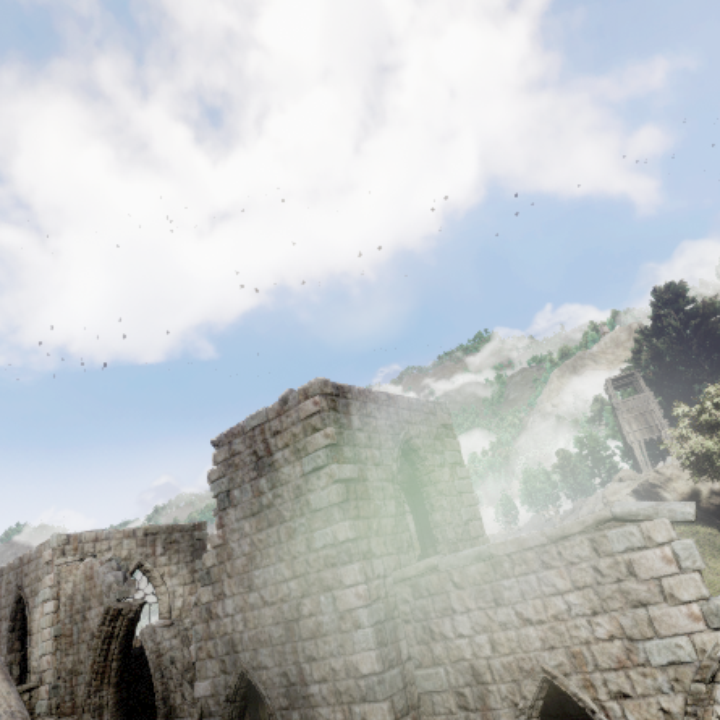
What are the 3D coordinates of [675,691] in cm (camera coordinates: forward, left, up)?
(775, -486, -513)

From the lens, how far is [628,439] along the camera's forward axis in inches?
1739

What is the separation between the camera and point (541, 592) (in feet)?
30.4

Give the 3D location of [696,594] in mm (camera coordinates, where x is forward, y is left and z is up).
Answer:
(7739, -5194, -3646)

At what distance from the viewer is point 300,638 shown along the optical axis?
11329 millimetres

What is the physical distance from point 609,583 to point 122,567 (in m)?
15.4

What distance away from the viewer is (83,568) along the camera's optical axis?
1807 centimetres

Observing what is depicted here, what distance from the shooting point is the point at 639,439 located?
43733mm

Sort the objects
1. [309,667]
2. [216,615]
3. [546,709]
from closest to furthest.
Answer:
[309,667]
[546,709]
[216,615]

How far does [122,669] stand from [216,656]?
5.75 metres

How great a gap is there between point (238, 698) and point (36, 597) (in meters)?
10.9

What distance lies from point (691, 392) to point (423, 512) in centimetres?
4967

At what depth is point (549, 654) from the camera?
29.6 feet

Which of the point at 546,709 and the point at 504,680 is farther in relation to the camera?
the point at 546,709

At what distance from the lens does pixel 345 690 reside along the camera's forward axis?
10.3 meters

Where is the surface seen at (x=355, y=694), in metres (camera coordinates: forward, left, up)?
(10.17, 0.07, -6.59)

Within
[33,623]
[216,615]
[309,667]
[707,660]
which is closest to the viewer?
[707,660]

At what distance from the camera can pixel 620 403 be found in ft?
149

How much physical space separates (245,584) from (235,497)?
83.1 inches

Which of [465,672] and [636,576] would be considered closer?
[636,576]

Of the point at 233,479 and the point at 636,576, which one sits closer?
the point at 636,576

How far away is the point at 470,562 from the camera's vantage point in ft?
33.6

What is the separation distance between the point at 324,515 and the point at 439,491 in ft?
13.1
